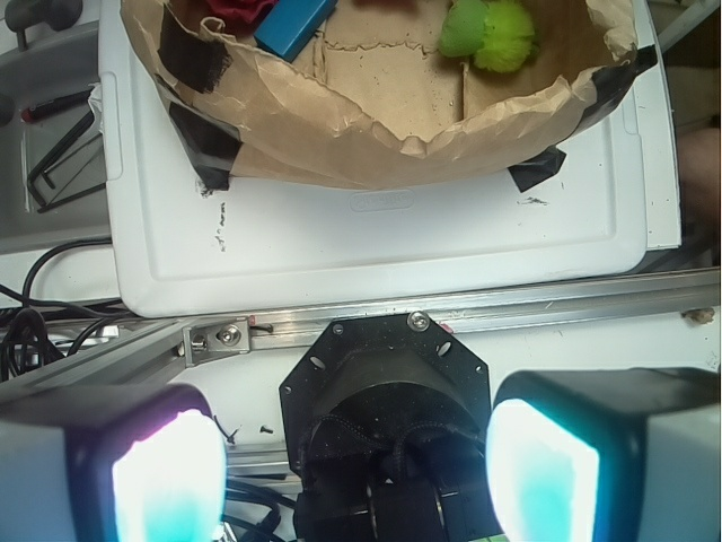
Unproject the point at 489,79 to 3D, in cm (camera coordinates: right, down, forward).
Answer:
(10.9, -14.6, 26.9)

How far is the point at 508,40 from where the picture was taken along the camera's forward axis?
24.2cm

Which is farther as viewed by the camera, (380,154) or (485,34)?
(485,34)

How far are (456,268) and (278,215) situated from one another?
5.74 inches

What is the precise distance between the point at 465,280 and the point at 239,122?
0.653ft

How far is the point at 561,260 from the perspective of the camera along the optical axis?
289 mm

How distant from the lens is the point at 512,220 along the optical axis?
0.29 meters

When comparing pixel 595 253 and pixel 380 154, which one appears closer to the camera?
pixel 380 154

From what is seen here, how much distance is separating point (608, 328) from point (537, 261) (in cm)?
8.6

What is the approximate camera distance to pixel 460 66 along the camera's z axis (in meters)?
0.28

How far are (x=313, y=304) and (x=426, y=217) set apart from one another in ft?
0.37

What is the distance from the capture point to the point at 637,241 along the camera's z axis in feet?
0.95

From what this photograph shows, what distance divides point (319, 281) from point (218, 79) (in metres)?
0.16

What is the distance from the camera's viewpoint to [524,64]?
26.2 centimetres

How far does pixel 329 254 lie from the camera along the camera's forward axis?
293 mm

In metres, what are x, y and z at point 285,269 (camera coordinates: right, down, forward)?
(-0.044, -0.005, 0.293)

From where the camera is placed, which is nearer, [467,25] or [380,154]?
[380,154]

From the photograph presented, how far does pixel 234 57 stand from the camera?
158 mm

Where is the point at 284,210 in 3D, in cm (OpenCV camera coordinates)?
(-4.6, -5.1, 29.3)

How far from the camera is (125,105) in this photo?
0.29 meters

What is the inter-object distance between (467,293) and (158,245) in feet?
0.81
